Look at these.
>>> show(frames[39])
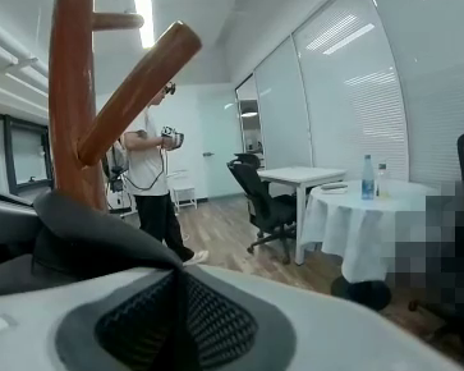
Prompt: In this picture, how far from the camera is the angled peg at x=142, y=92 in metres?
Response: about 0.08 metres

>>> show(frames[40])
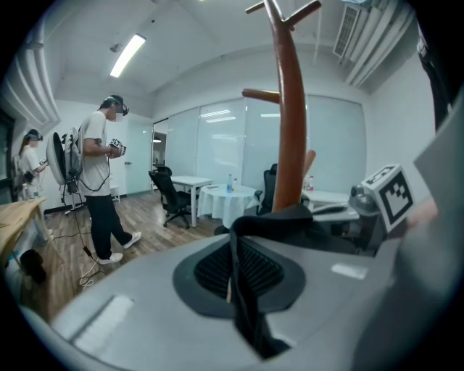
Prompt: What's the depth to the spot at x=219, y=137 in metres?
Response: about 2.09 metres

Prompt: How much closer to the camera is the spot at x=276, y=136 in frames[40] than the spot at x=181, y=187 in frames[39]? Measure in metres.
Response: 2.07 metres

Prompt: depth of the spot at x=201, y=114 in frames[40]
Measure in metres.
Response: about 2.19 metres

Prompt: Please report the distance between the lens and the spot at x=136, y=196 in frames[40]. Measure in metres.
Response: about 2.80 metres

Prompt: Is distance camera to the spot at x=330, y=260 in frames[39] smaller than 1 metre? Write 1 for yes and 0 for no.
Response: 0

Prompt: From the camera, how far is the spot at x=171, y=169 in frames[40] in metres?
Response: about 2.72 metres

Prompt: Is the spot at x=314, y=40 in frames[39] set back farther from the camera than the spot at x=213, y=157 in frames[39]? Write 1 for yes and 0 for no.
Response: 0

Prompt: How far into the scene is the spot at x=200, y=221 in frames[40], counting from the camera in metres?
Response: about 1.94 metres

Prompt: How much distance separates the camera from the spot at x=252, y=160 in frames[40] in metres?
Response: about 1.92 metres

